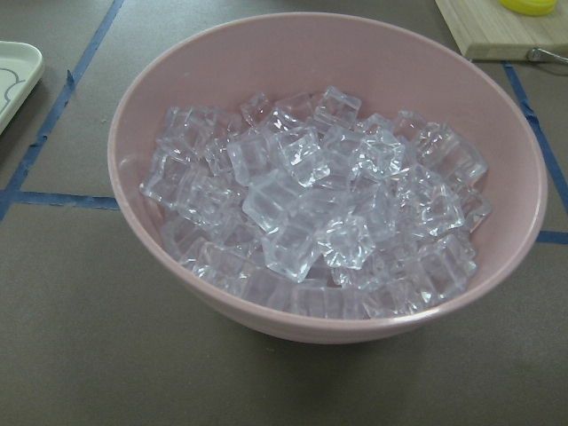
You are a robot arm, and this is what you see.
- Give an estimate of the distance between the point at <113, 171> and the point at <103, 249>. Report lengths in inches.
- 4.1 inches
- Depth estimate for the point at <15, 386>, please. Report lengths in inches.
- 8.3 inches
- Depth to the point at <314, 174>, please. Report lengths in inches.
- 8.6 inches
